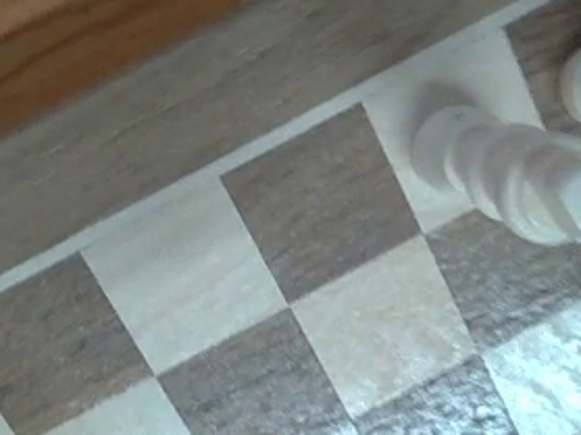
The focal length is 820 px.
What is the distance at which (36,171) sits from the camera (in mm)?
151

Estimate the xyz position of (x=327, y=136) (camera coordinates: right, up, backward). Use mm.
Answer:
(7, 15, -158)

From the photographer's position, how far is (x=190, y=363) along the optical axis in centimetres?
16.3

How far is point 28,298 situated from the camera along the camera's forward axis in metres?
0.156

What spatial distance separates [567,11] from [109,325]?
0.108m

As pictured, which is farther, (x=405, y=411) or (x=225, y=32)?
(x=405, y=411)

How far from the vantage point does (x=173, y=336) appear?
16.2 cm

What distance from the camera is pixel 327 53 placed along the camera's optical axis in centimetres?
15.5

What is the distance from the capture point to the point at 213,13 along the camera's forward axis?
0.570 feet

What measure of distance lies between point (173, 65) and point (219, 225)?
0.032 m

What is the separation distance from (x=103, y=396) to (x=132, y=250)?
3.1 centimetres

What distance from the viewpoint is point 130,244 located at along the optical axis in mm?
157

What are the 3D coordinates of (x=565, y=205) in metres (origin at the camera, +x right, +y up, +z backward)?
(0.036, 0.002, -0.110)

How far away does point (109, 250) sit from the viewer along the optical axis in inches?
6.14

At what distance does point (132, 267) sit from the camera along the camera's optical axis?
0.157 m

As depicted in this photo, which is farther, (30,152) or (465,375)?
(465,375)

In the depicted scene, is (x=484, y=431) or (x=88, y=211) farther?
(x=484, y=431)

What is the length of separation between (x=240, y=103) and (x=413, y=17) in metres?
0.036

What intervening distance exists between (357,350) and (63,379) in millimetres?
60

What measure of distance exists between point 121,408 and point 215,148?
0.184 ft

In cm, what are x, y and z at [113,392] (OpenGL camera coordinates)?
(-3.6, -3.5, -16.2)
